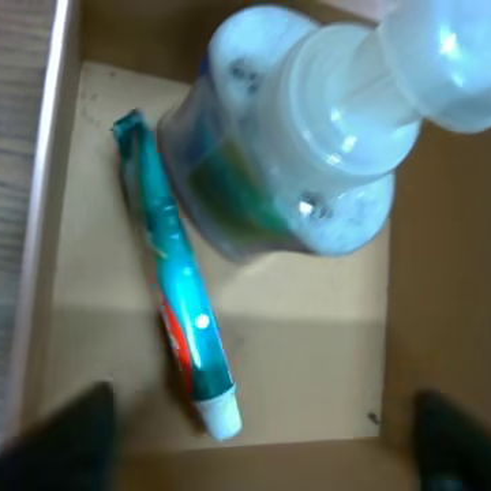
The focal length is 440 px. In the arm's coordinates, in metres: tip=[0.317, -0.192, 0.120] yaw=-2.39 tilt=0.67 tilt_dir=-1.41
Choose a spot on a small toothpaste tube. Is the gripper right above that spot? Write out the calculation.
Small toothpaste tube: at (179, 285)
Where the gripper would land: (157, 337)
Offset right in the picture ≈ 0.000 m
Offset up in the picture ≈ 0.025 m
Picture right, in the arm's axes = (cos(yaw), sin(yaw)) = (cos(-2.39), sin(-2.39)) = (-0.731, -0.683)
Picture up, in the arm's axes = (-sin(yaw), cos(yaw)) = (0.683, -0.731)
Move = offset right × picture right + offset up × picture up = 0.000 × (-0.731, -0.683) + 0.025 × (0.683, -0.731) = (0.017, -0.018) m
Goal = tip + move = (0.317, -0.192) + (0.017, -0.018) = (0.334, -0.210) m
Length of the move = √(0.017² + (-0.018)²) = 0.025 m
Lined up (within 0.02 m)? 0.025 ≥ 0.02, so no
